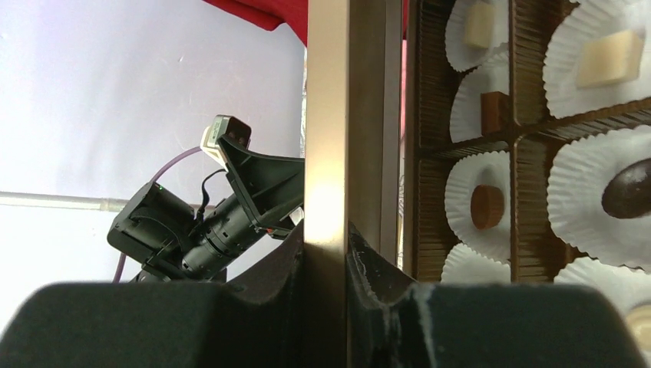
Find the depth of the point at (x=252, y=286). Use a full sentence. Measured from the camera, the point at (x=252, y=286) is 76 mm away.
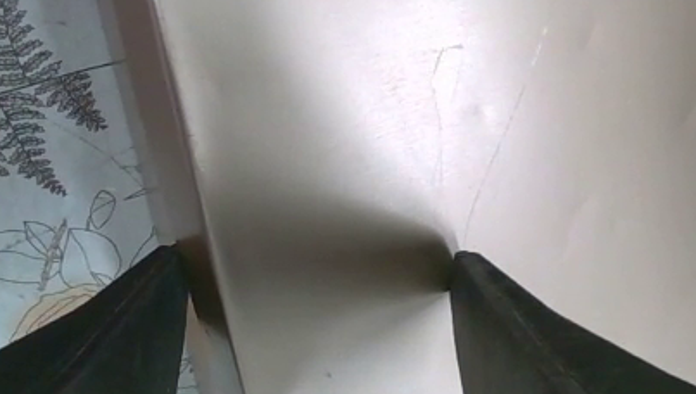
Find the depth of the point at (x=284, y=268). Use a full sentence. Measured from the camera, the point at (x=284, y=268) is 132 mm away.
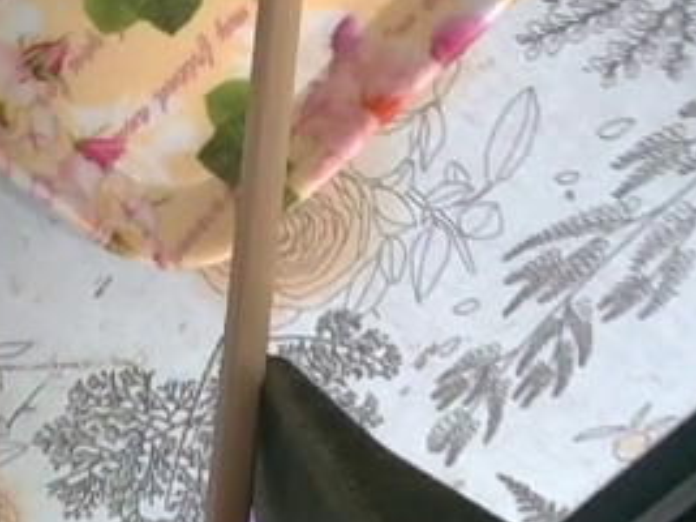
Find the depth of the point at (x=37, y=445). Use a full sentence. Measured from the camera, the point at (x=37, y=445) is 250 mm away.
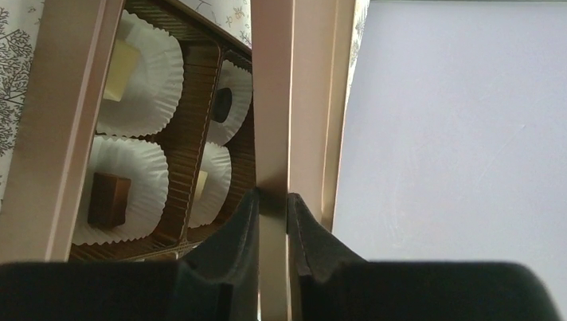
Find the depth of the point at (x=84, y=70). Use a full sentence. Measured from the camera, the point at (x=84, y=70) is 166 mm away.
